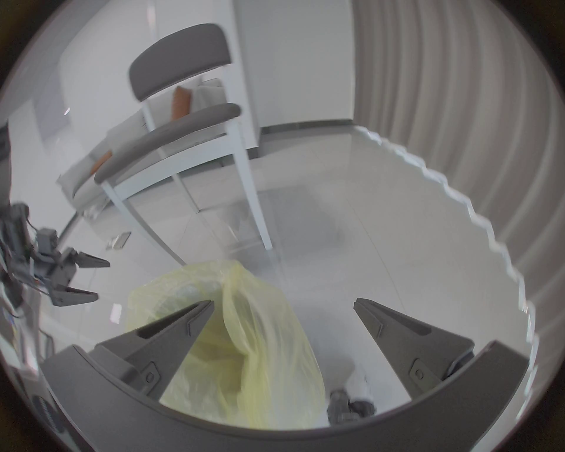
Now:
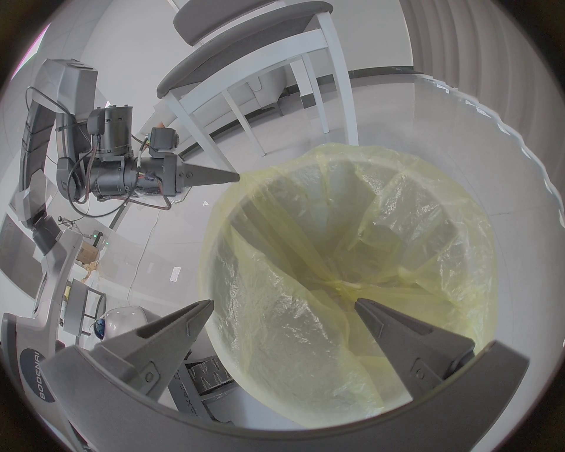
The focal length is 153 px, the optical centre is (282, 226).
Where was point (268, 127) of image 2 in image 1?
[208, 178]
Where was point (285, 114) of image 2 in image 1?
[225, 165]
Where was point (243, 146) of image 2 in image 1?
[182, 196]
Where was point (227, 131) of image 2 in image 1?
hidden
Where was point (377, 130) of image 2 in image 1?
[298, 194]
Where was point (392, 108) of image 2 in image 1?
[318, 168]
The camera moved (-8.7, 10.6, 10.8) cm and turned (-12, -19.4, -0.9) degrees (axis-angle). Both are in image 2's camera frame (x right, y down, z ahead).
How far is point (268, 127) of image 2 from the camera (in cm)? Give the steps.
Same point in image 1: (208, 178)
Lens distortion: too large to triangulate
Estimated depth ≈ 96.0 cm
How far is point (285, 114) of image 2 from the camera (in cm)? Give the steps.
Same point in image 1: (225, 165)
Lens distortion: too large to triangulate
Estimated depth ≈ 100.2 cm
